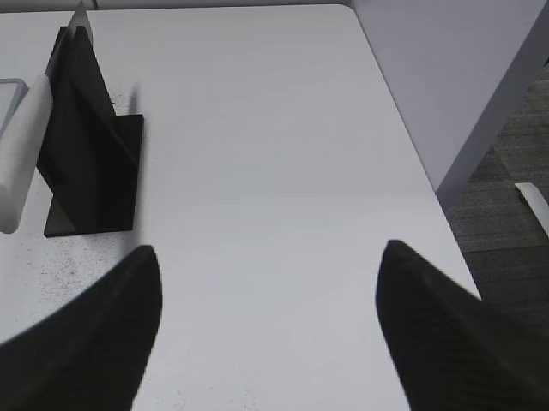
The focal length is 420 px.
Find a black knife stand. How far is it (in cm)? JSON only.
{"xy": [88, 160], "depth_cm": 37.6}
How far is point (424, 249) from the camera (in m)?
0.40
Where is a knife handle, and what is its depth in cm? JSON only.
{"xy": [21, 139], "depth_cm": 27.1}
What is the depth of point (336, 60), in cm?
57.4
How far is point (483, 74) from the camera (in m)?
0.35
